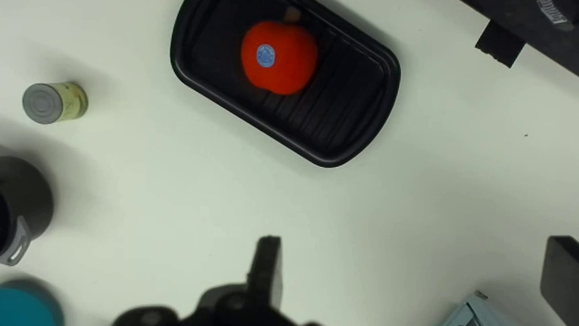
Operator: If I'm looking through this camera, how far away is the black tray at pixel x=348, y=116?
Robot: approx. 57.2 centimeters
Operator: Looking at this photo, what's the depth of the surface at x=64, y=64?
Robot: approx. 58.4 centimeters
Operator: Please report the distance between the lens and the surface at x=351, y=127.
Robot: approx. 57.3 centimeters
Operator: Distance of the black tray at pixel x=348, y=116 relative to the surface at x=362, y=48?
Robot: approx. 7.9 centimeters
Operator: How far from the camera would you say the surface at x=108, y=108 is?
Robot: approx. 59.1 centimeters
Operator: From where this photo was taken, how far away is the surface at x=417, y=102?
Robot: approx. 57.3 centimeters
